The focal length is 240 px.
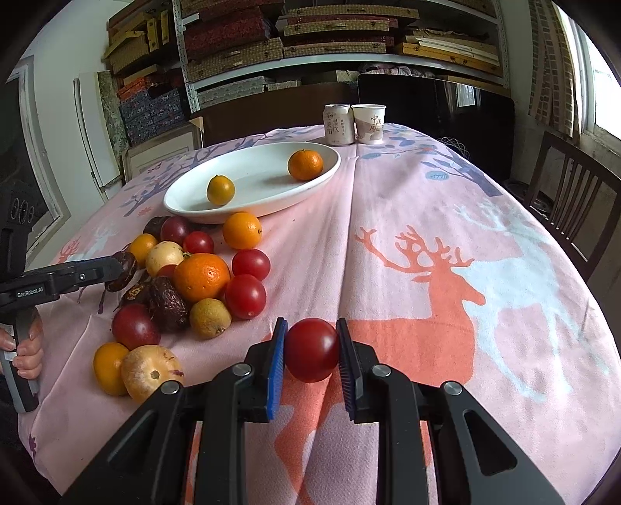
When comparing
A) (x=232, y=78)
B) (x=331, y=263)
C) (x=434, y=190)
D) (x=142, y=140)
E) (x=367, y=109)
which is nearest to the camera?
(x=331, y=263)

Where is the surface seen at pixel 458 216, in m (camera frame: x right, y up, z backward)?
(0.159, 0.052, -0.221)

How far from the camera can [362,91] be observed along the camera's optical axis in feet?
3.000

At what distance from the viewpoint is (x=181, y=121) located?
1128 millimetres

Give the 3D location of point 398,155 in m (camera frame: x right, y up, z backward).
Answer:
(0.150, 0.190, -0.366)

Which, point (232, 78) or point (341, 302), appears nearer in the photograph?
point (341, 302)

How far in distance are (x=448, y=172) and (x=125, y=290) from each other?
0.449m

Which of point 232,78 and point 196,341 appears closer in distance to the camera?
point 196,341

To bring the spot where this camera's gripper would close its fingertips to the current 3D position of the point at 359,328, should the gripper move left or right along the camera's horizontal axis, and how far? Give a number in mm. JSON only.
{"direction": "right", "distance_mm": 29}

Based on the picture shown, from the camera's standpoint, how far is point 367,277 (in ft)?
0.577

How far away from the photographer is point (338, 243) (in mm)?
210

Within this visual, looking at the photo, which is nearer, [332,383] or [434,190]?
[332,383]

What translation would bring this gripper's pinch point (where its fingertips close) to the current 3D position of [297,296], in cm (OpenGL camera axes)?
(-1.2, 1.4, -4.3)

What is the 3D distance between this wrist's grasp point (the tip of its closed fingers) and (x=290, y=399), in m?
0.041

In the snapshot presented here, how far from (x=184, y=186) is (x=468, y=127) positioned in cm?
135.9

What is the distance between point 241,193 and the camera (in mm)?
316

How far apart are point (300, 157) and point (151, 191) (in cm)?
37.7

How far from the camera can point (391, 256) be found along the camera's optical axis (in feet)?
0.627

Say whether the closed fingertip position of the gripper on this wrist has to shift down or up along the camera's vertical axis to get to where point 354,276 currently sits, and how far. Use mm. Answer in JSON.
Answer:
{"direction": "up", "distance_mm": 28}

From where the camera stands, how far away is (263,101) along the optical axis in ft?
3.385

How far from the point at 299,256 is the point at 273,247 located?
0.104 ft

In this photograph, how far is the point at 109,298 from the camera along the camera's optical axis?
0.196 meters

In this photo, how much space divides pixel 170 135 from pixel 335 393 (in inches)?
59.98

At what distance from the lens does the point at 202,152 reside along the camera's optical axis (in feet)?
1.959

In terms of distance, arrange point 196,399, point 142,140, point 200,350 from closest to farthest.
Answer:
point 196,399 < point 200,350 < point 142,140

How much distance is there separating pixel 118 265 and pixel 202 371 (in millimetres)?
120

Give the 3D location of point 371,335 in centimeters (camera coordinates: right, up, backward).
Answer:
(3.7, -4.3, -14.0)
